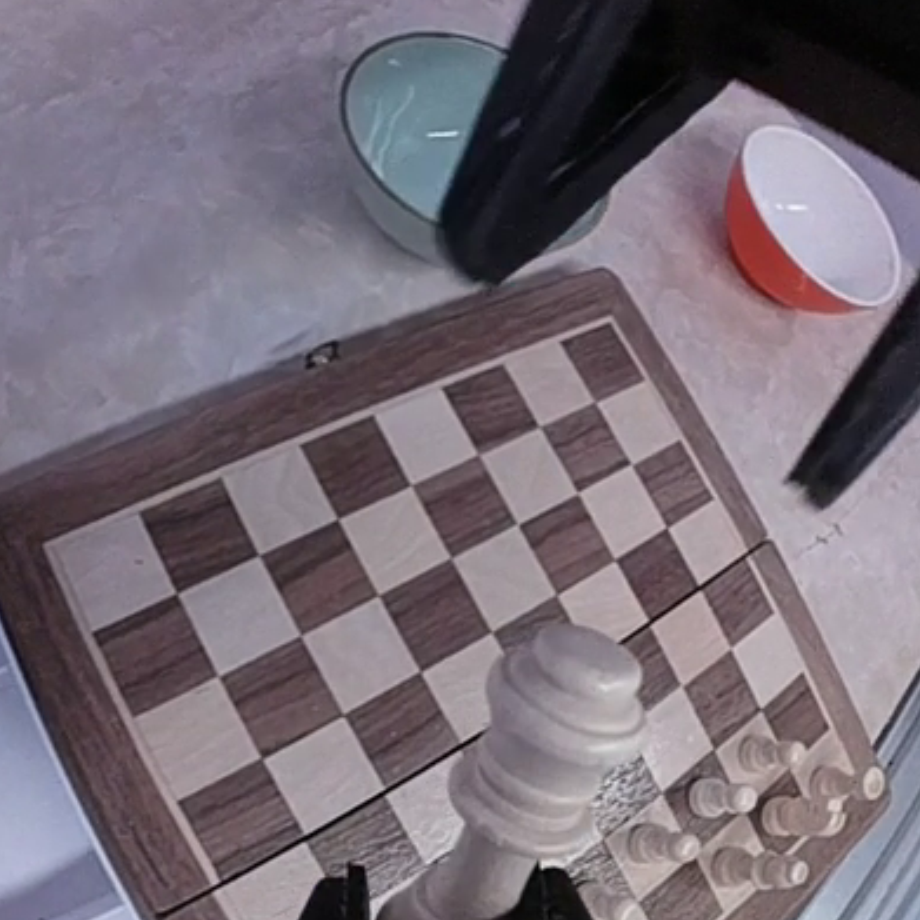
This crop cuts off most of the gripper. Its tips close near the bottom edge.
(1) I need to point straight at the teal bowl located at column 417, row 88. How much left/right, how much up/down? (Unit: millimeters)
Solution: left 4 mm; up 100 mm
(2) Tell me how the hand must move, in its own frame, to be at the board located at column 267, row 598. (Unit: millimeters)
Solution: left 53 mm; down 61 mm; forward 164 mm
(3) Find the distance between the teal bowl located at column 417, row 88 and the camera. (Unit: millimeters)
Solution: around 335 mm
